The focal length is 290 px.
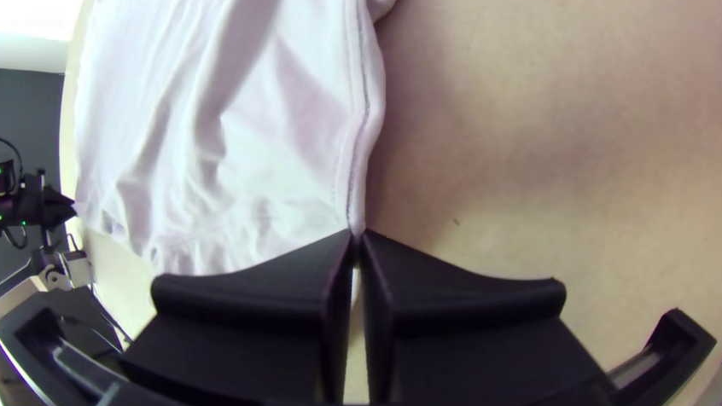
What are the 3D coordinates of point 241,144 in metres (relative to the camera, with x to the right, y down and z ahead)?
(-0.069, -0.032, 0.157)

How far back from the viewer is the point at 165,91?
18.6 cm

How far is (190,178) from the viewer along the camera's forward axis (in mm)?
174

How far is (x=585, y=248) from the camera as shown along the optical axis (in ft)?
0.357

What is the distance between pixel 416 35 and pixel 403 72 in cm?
2.0

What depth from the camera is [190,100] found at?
0.550ft

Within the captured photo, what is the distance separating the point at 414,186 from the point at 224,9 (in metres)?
0.157

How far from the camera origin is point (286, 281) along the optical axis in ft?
0.180

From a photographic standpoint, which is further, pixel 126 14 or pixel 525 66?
pixel 126 14

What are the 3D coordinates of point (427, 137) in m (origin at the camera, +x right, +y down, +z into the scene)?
(0.031, -0.029, 0.129)

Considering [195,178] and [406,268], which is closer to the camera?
[406,268]

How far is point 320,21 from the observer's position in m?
0.126

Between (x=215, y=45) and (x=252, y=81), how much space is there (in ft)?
0.129

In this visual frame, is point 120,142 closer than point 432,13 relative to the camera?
No

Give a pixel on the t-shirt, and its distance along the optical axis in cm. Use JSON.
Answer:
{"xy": [290, 136], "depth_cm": 13.9}

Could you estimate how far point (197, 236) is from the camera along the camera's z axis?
0.600 ft

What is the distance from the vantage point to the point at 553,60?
10.0 centimetres

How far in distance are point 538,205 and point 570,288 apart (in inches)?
1.91
